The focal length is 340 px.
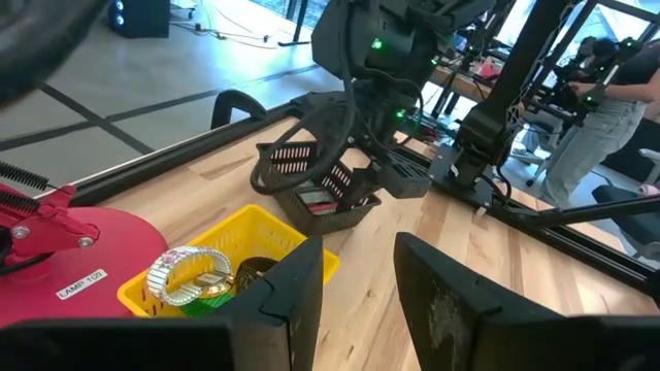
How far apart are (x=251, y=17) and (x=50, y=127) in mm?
3730

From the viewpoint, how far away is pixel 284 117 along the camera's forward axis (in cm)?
66.7

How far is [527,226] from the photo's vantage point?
0.593 meters

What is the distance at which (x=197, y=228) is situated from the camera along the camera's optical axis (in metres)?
0.376

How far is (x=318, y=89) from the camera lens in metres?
3.420

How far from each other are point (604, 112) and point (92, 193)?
1.997m

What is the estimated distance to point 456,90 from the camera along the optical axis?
167.5cm

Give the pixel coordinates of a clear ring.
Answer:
(194, 273)

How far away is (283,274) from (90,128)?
87.88 inches

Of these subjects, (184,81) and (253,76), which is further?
(253,76)

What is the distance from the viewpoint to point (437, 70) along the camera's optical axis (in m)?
1.692

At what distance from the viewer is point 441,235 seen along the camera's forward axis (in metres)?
0.511

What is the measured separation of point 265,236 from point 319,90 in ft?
10.560

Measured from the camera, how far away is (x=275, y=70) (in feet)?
11.453

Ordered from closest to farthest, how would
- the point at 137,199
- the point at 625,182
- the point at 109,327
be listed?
the point at 109,327
the point at 137,199
the point at 625,182

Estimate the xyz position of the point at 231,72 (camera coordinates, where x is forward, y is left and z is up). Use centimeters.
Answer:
(311.1, 94.2, 108.5)

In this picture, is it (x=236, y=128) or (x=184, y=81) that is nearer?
(x=236, y=128)

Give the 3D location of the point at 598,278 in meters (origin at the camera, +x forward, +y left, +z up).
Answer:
(0.546, -0.440, -0.149)
